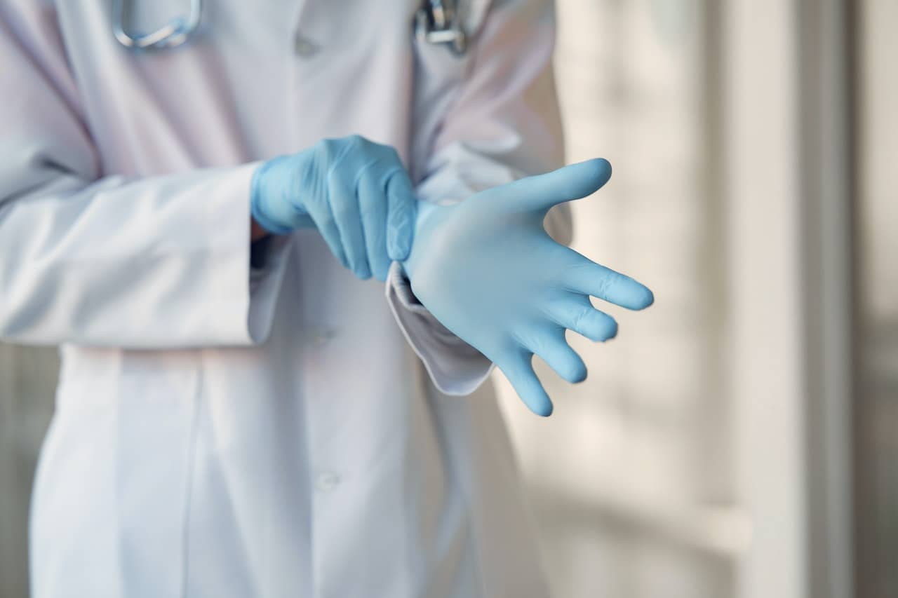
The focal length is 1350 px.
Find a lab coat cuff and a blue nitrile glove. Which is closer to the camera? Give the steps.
Lab coat cuff: pixel (236, 265), depth ≈ 94.4 cm
Blue nitrile glove: pixel (518, 277), depth ≈ 82.1 cm
Comparison: 82.1 < 94.4
Answer: blue nitrile glove
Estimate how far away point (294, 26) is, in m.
1.011
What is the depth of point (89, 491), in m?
0.973
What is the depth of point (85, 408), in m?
0.993
